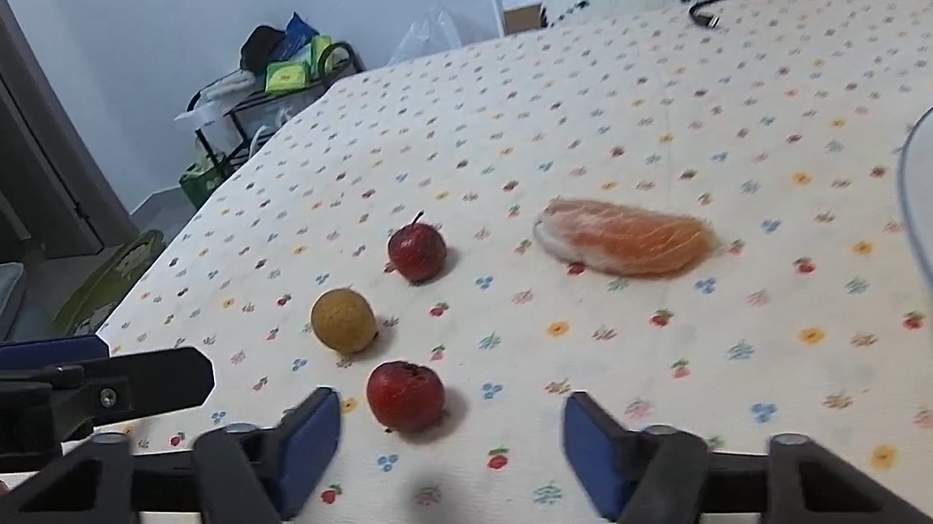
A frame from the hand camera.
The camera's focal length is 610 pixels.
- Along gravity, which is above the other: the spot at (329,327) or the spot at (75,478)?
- The spot at (75,478) is higher.
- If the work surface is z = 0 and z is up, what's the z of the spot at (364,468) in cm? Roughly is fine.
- Its height is 0 cm.
